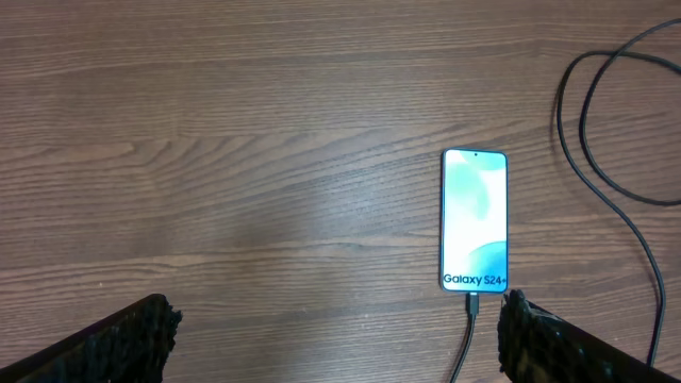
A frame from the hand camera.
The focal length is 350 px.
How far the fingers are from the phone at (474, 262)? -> about 320 mm
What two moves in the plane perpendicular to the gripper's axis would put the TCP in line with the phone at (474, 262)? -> 145 mm right / 163 mm down
